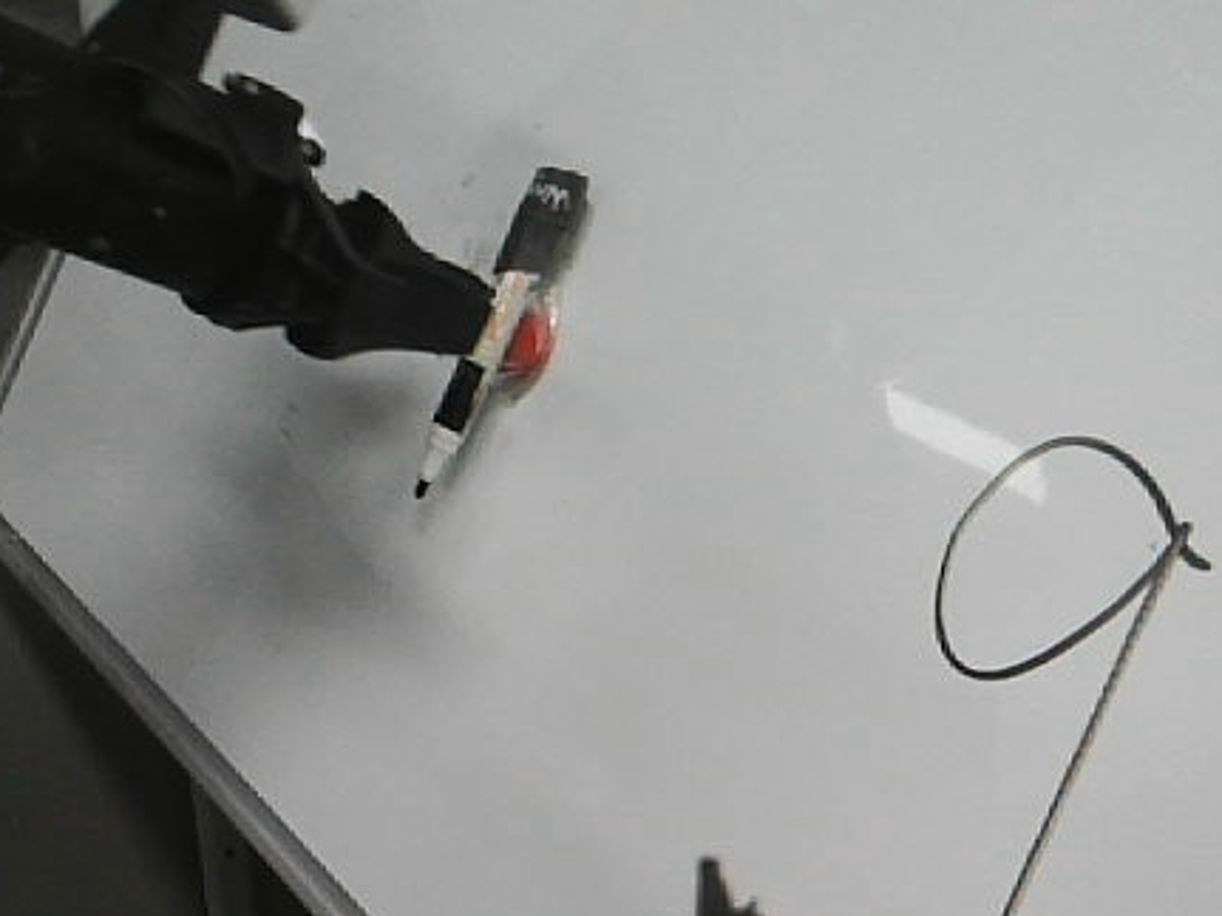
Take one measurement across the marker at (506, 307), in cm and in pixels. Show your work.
Physical span ≈ 14.2 cm
Edges: (420, 498), (569, 171)
Span in pixels = √((569 − 420)² + (498 − 171)²) = 359 px
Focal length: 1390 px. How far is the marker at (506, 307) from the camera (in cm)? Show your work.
Depth = focal length × physical span / span in pixels = 1390 × 14.2 / 359 = 55.0 cm
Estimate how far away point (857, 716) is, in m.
0.45
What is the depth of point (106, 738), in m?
1.10
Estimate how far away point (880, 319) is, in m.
0.47
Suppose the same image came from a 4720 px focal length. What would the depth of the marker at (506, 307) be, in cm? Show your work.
Depth = focal length × physical span / span in pixels = 4720 × 14.2 / 359 = 186.7 cm
